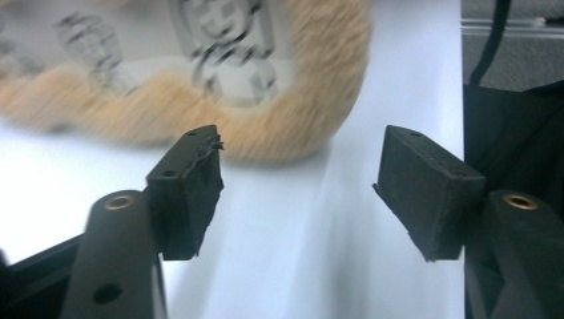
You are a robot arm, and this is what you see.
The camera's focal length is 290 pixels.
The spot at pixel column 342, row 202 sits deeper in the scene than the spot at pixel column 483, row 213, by 7.6 centimeters.
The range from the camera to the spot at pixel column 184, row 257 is 8.4 centimeters.
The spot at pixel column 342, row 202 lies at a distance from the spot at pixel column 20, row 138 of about 25.2 centimeters.
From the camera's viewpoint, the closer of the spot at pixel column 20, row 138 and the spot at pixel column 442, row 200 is the spot at pixel column 442, row 200.
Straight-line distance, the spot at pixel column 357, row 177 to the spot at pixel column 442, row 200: 7.9 centimeters.
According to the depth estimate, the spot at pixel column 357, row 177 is 15.7 centimeters from the camera.
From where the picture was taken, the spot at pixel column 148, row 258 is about 5.8 centimeters away.
